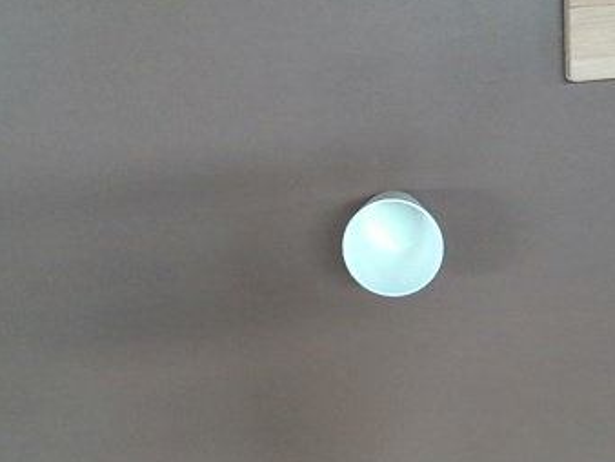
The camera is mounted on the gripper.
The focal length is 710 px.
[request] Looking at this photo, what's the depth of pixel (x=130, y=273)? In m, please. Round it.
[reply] 0.65 m
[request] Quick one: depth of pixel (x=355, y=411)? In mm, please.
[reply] 659 mm
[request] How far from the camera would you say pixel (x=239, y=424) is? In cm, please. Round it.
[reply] 68 cm
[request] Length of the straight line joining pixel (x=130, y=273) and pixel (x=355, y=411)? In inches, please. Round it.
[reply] 10 in
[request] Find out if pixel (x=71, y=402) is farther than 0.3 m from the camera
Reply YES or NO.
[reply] YES
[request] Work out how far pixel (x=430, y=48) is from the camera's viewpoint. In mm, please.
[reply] 570 mm
